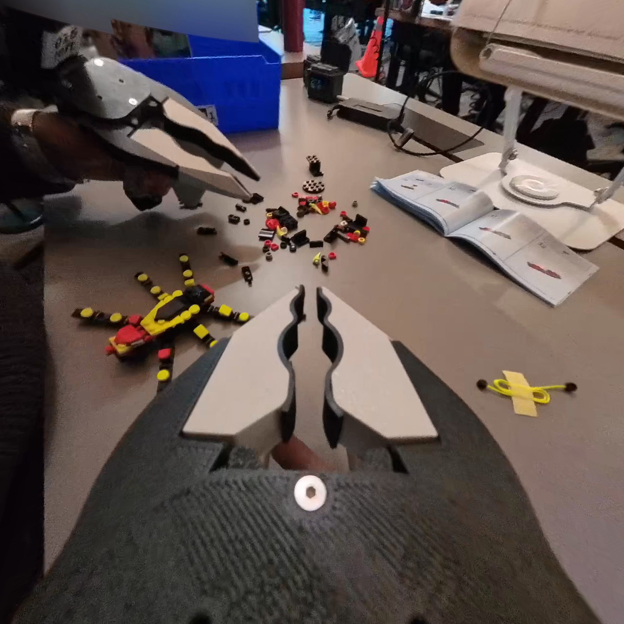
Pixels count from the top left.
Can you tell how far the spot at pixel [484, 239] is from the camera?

0.295 metres

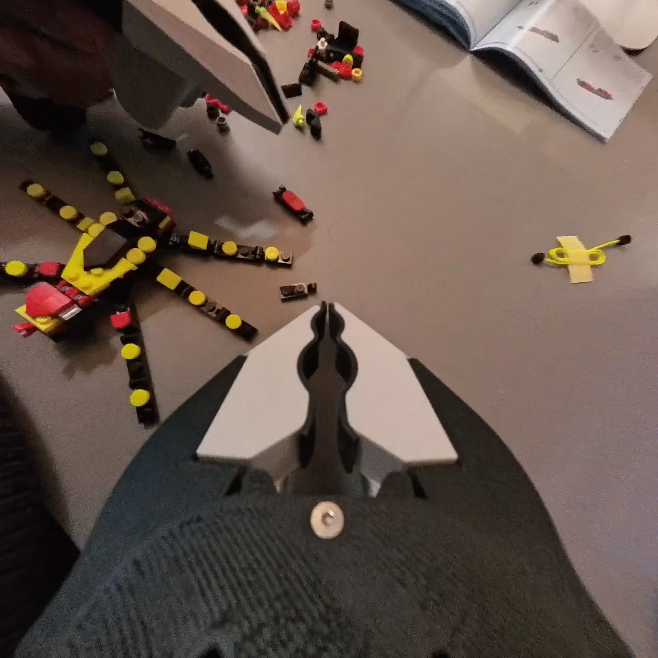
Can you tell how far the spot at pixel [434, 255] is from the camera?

0.179 metres

